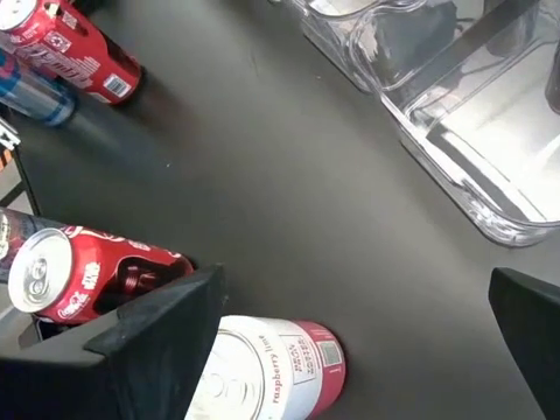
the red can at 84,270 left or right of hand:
left
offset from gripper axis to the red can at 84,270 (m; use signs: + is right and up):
[-0.163, -0.063]
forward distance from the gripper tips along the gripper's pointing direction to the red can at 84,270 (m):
0.116
